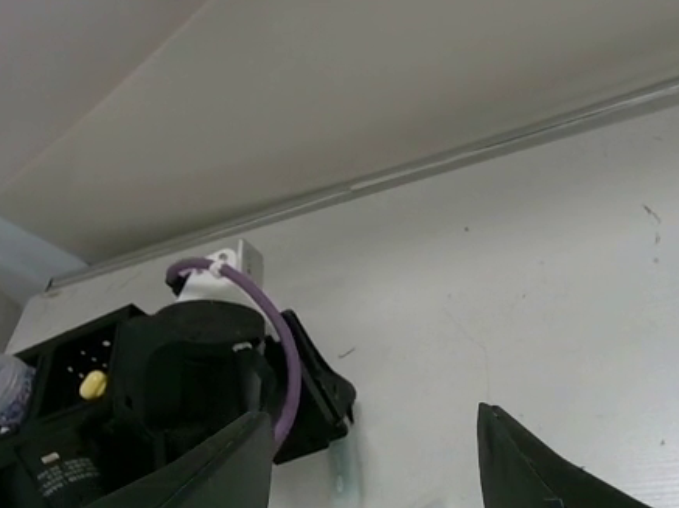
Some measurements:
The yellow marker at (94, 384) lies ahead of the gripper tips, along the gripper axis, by 20 cm.
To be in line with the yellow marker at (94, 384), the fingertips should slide 23 cm to the left.
